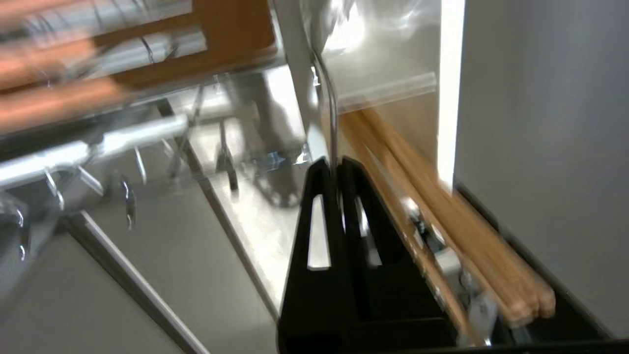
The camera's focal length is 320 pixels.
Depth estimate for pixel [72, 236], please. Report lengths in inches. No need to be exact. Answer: 13 in
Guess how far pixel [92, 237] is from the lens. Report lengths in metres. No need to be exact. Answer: 0.37 m
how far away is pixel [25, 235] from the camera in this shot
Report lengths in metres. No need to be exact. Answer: 0.29 m
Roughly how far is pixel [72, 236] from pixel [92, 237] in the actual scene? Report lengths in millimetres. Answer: 29 mm
